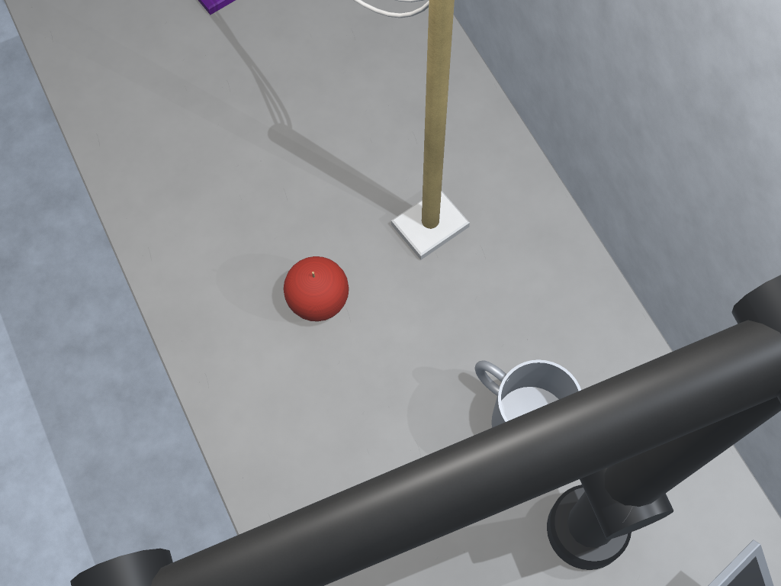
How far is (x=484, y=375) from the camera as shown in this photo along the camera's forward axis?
3.618 feet

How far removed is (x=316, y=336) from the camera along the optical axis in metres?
1.159

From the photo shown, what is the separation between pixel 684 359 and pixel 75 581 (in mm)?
385

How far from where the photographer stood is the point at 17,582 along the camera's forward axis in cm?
175.3

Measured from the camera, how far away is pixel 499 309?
117.0 centimetres

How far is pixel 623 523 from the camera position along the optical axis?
33.62 inches

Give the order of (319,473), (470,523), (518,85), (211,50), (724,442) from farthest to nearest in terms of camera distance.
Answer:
(518,85), (211,50), (319,473), (724,442), (470,523)

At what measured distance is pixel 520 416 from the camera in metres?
0.613

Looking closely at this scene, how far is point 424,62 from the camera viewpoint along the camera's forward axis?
4.276ft

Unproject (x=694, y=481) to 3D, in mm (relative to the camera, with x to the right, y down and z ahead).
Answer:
(320, 199, 1089)

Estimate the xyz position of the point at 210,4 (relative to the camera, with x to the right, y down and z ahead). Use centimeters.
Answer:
(-23.0, -37.0, 132.5)

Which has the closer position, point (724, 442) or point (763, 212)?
point (724, 442)

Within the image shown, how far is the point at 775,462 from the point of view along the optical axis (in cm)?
145.7

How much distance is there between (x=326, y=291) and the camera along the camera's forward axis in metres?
1.114

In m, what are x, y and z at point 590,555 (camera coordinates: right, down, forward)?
(0.199, 0.260, 1.027)

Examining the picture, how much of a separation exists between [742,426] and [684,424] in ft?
0.340

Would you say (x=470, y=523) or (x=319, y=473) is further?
(x=319, y=473)

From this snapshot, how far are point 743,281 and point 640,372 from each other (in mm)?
783

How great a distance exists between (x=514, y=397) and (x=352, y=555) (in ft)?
1.797

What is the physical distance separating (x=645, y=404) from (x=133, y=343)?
4.824 feet

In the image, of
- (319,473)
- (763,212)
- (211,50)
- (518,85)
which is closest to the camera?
(319,473)

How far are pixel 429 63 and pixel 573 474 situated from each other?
443 mm

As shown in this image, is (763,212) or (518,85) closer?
(763,212)
